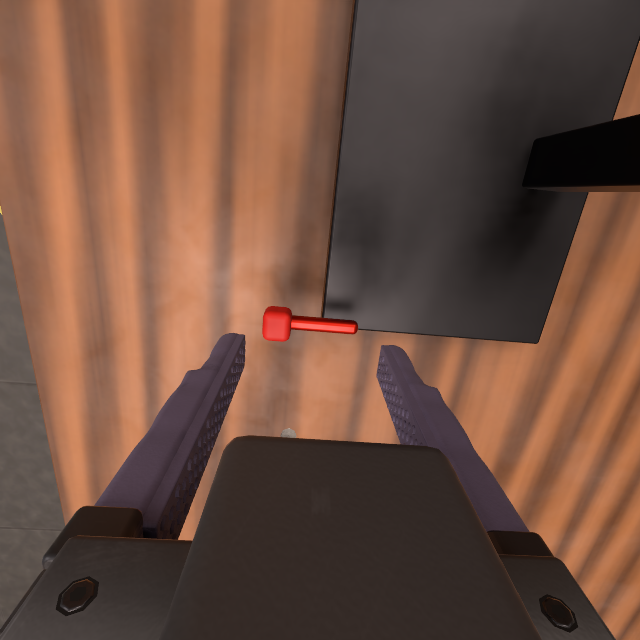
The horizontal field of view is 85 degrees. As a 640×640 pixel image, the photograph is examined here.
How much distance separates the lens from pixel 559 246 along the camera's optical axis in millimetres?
217

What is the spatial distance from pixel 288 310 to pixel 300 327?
0.041 ft

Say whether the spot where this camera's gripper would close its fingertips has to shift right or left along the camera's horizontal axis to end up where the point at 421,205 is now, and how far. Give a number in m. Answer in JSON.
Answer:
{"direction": "right", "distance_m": 0.063}

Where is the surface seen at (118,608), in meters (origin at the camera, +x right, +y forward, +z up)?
(-0.027, 0.046, -0.038)

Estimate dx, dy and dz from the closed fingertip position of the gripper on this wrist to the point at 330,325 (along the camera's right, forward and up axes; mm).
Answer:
(10, 36, 14)

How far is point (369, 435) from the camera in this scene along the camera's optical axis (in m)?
0.283

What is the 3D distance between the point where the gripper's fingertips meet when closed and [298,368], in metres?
0.096

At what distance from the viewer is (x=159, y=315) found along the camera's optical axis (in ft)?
0.800

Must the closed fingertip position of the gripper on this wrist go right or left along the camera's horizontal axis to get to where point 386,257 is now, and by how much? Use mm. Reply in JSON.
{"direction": "right", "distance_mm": 45}

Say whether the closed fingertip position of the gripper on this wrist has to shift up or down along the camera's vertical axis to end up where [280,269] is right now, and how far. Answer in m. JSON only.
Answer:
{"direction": "up", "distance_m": 0.051}

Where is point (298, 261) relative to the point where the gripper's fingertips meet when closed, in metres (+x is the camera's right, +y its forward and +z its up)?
(-0.011, 0.066, 0.056)

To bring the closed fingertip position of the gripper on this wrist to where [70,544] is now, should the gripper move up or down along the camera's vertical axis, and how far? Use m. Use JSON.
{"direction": "down", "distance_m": 0.017}

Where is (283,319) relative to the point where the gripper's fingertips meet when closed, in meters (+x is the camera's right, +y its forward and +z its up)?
(-0.017, 0.026, 0.017)

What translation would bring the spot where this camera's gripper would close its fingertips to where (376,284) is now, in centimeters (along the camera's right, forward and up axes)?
(3.9, 5.4, 3.9)

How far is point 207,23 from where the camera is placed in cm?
18.9

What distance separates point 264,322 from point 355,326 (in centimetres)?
5.3

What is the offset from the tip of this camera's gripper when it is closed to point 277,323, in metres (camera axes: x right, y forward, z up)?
(-0.020, 0.027, 0.015)

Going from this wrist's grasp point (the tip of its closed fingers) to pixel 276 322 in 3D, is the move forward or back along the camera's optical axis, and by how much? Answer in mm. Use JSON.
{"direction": "forward", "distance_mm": 26}

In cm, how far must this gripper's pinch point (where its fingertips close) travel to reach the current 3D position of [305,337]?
8.5
